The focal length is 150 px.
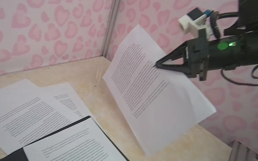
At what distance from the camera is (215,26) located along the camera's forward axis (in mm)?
360

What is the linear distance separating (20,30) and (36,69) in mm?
164

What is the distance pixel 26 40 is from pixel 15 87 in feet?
0.608

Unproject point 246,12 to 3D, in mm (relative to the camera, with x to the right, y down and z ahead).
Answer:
(196, -105, 323)

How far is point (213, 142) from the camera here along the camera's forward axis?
0.593 metres

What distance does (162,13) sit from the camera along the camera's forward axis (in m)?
0.731

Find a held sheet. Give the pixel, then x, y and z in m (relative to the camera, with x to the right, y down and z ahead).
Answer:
(157, 96), at (0.067, 0.039, 0.398)

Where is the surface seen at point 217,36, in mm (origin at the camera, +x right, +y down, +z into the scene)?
(170, -78, 356)

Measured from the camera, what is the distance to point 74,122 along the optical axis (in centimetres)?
43.0

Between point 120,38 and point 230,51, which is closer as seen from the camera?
point 230,51

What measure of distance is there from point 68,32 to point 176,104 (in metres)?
0.551

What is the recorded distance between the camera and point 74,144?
0.363 meters

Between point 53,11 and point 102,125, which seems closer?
point 102,125

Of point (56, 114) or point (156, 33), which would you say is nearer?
point (56, 114)

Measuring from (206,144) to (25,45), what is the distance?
749 mm

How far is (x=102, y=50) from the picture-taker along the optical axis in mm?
911

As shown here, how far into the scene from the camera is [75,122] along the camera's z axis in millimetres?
426

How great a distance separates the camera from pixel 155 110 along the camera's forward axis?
0.399m
